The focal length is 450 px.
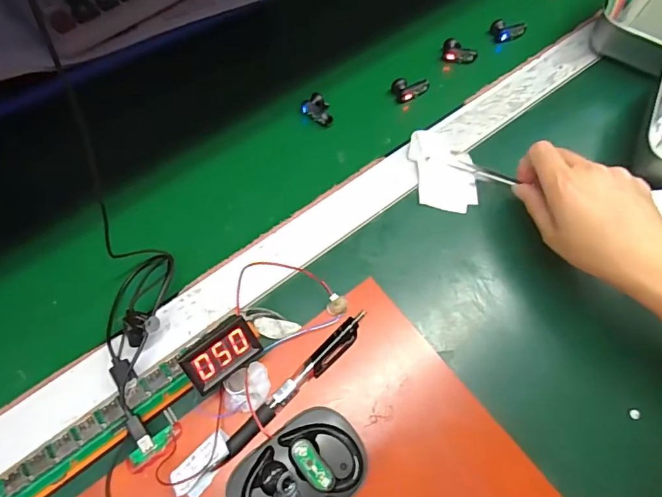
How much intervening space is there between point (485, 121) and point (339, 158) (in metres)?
0.149

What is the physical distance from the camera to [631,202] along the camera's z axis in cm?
32.0

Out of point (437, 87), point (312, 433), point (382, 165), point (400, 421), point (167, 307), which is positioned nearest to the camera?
point (312, 433)

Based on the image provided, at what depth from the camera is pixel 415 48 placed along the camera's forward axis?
0.484 metres

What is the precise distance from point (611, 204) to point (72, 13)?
47.7 centimetres

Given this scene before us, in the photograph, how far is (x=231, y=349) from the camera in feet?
0.957

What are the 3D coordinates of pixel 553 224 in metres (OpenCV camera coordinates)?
(0.169, -0.018, 0.347)

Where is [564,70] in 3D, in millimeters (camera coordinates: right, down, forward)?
(243, -185, 473)

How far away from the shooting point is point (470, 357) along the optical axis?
13.99 inches

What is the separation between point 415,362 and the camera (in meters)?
0.337

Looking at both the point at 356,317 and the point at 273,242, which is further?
the point at 273,242

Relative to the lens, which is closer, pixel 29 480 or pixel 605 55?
pixel 29 480

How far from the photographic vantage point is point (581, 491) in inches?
13.23

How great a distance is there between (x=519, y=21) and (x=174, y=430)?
0.520m

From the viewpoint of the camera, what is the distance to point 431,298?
0.377 metres

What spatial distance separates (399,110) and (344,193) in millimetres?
111

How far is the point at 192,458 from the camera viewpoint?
0.988ft

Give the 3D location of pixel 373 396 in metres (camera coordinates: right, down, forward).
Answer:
(0.031, 0.106, 0.327)

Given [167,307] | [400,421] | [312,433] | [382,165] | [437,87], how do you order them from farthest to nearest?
1. [437,87]
2. [382,165]
3. [167,307]
4. [400,421]
5. [312,433]

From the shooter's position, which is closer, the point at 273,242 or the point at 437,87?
the point at 273,242

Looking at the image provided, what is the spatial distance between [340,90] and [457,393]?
12.06 inches

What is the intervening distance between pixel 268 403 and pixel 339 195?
0.612ft

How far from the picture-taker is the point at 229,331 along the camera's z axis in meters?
0.292
